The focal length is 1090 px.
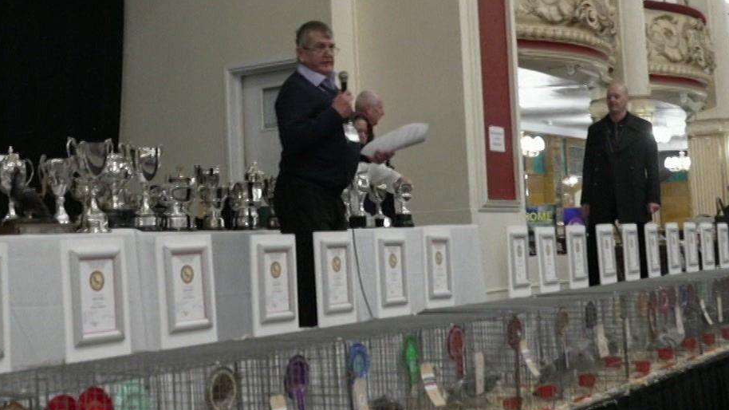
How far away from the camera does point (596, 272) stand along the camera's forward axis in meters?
5.68

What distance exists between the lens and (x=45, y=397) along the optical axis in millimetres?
1691

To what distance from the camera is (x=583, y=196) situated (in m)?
6.56

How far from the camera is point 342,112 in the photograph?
3199 millimetres

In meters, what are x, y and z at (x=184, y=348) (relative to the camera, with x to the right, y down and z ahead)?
(-0.38, 0.31, 2.32)

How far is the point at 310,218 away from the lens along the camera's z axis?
341 centimetres

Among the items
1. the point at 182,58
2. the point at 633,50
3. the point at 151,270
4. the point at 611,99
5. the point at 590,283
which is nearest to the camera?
the point at 151,270

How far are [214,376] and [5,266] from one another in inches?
18.5

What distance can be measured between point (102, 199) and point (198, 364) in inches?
46.9

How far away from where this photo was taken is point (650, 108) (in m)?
11.8

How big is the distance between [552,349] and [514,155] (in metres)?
4.01

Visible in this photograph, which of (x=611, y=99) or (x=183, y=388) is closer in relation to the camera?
(x=183, y=388)

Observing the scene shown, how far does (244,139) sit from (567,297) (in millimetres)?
4112

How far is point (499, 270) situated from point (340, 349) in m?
4.54

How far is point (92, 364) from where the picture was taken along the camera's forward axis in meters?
2.12

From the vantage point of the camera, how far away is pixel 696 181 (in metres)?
13.6

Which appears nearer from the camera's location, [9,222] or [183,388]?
[183,388]

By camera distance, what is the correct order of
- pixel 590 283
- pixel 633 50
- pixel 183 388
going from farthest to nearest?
1. pixel 633 50
2. pixel 590 283
3. pixel 183 388

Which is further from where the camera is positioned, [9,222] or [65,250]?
[9,222]

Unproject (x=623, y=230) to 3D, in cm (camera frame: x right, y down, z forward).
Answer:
(121, 12, 534)

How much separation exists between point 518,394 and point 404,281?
1.86 feet

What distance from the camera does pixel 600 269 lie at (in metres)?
5.17

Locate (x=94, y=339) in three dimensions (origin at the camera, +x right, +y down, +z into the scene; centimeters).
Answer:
(-56, 28, 225)
